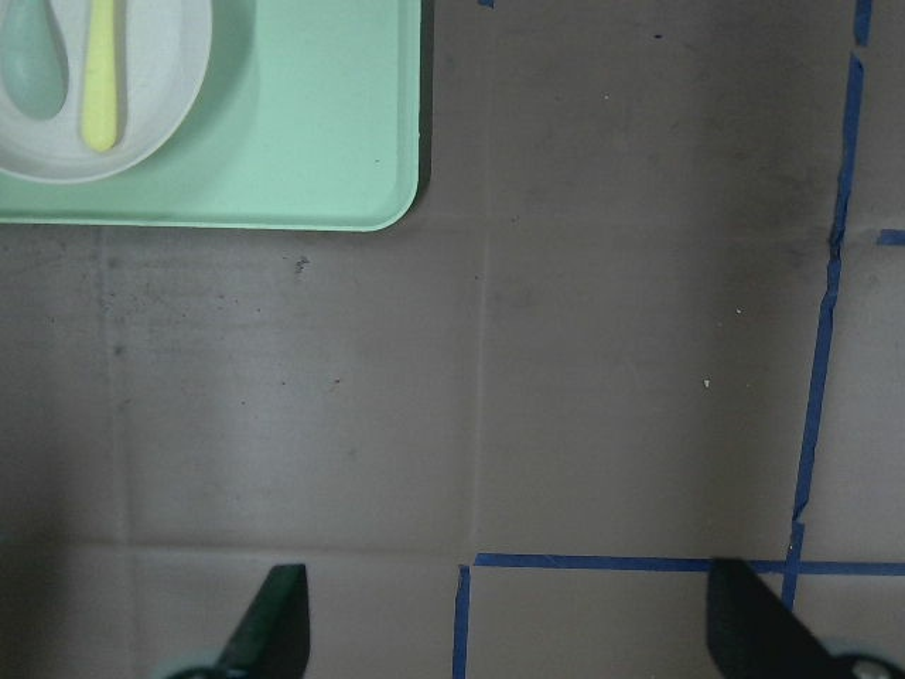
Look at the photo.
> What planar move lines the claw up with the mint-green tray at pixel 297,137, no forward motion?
left by 11.4 cm, up by 15.9 cm
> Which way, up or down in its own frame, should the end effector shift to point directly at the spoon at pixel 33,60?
up
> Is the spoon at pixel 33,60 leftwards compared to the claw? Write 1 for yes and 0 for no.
1
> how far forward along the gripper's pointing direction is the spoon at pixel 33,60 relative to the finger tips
26.5 cm
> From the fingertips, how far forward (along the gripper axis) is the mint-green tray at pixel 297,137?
27.2 cm
